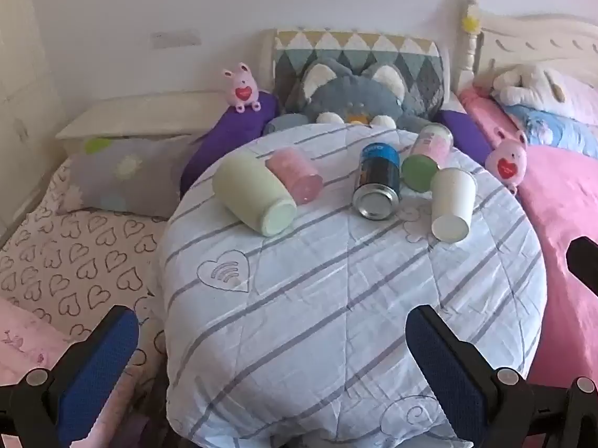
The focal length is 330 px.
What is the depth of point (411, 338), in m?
0.10
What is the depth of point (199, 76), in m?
1.47
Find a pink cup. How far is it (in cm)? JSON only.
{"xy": [296, 174], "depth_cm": 44.2}
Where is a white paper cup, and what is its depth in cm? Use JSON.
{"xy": [451, 203], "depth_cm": 36.9}
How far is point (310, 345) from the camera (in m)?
0.30
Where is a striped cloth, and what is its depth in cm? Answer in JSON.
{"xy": [330, 305], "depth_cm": 33.7}
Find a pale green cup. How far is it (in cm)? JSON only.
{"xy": [254, 195], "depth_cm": 40.1}
